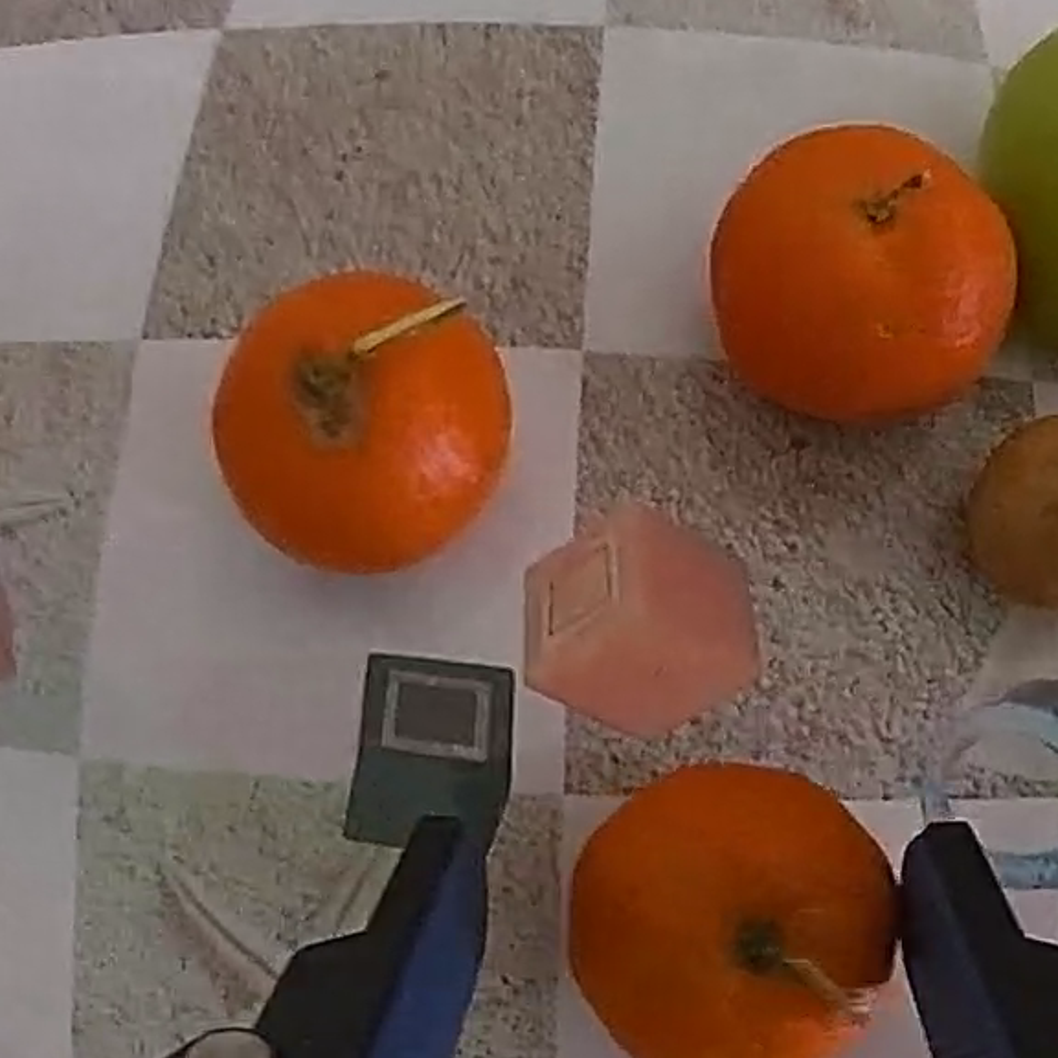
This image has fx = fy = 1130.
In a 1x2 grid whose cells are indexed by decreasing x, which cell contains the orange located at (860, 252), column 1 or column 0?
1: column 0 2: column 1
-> 1
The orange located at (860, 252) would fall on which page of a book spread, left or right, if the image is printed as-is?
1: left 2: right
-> 2
